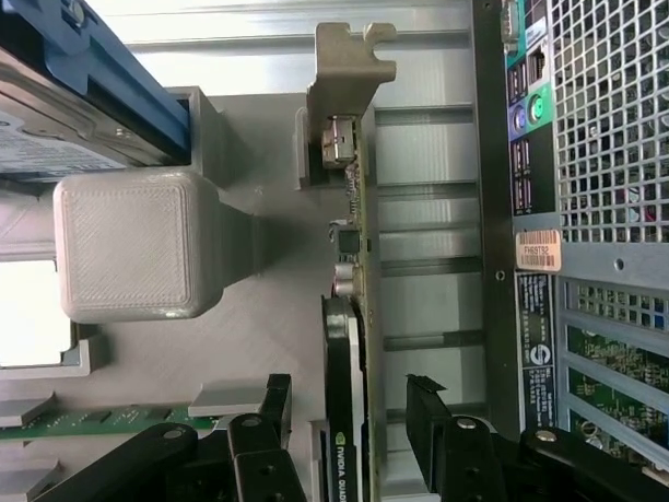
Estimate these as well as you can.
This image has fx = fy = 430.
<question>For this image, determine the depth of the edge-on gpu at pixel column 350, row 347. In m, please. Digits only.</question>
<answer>0.146</answer>
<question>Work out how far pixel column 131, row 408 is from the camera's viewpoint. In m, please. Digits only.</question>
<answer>0.214</answer>
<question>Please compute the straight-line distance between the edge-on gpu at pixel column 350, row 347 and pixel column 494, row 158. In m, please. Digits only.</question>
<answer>0.126</answer>
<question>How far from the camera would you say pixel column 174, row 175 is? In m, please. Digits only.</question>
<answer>0.080</answer>
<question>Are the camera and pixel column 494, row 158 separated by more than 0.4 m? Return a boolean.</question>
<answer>false</answer>
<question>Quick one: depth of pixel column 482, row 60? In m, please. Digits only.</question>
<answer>0.210</answer>
